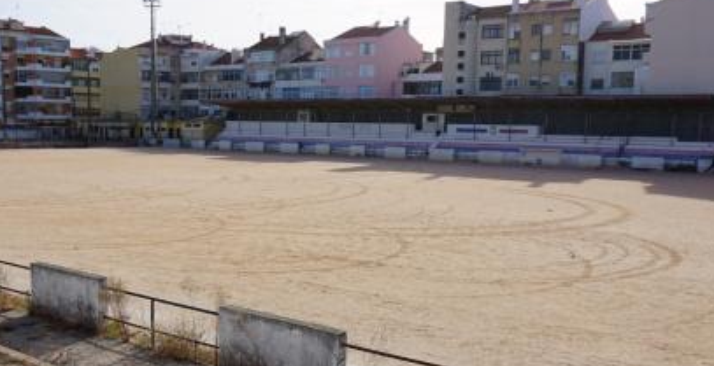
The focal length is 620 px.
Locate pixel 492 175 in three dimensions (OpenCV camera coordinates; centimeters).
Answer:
(967, -54, 4591)

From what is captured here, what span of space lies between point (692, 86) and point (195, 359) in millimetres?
59693

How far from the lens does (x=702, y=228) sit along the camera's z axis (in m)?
25.3

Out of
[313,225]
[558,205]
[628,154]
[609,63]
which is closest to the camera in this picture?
[313,225]

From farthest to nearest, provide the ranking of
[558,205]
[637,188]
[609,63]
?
[609,63]
[637,188]
[558,205]

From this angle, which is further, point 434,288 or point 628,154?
point 628,154

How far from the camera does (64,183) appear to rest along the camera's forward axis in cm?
3655

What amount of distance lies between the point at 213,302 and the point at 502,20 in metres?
65.7

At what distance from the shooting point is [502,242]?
21779 millimetres

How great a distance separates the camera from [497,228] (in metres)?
24.4

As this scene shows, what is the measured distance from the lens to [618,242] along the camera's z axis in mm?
22152

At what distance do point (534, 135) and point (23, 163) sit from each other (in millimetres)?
47761

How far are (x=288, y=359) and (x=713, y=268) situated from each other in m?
14.7

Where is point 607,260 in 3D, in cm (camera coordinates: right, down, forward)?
(746, 230, 1948)

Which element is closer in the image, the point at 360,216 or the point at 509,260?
the point at 509,260

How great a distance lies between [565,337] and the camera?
12688 mm

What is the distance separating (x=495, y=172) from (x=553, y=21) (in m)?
28.9

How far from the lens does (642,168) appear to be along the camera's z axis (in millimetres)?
52875

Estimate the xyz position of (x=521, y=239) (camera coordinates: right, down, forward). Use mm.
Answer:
(5740, 1955, 22502)

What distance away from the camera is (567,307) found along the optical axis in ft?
48.0

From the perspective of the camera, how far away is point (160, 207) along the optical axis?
90.8ft

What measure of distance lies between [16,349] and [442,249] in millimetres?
13441

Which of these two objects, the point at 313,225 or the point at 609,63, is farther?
the point at 609,63
